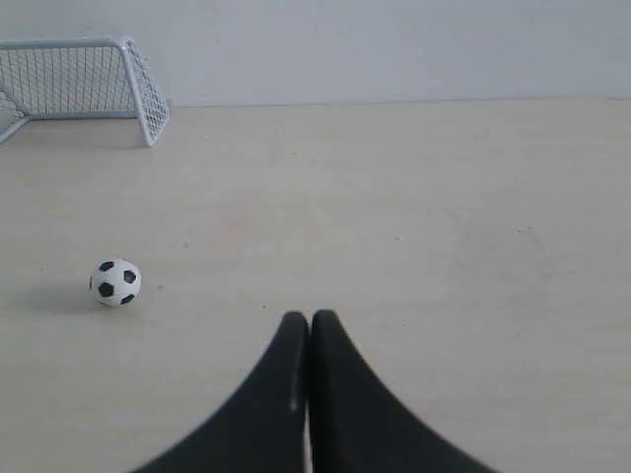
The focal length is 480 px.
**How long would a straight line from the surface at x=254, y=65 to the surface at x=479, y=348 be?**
465 mm

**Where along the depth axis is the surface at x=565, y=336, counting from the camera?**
333 mm

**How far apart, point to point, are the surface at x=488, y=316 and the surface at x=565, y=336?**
50 mm

